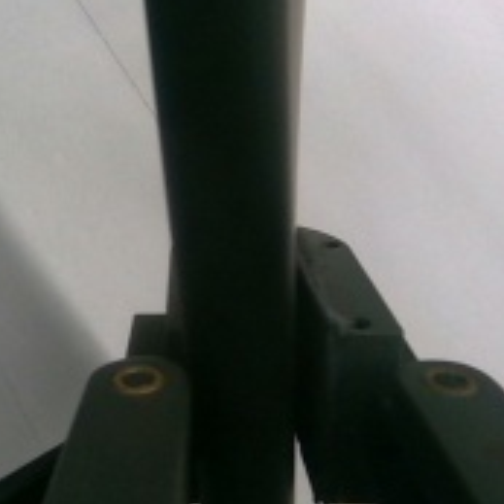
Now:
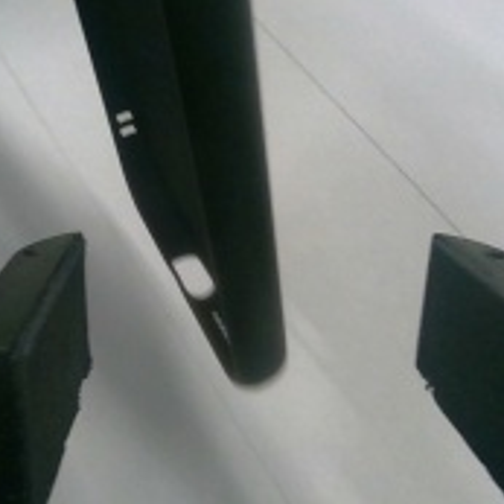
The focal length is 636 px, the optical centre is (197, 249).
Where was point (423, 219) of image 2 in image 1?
hidden
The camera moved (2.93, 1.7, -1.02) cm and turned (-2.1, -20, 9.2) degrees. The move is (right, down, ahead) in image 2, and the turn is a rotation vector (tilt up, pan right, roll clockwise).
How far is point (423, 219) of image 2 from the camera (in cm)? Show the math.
Same point in image 1: hidden, so can't triangulate
Depth by eye ≈ 20.4 cm
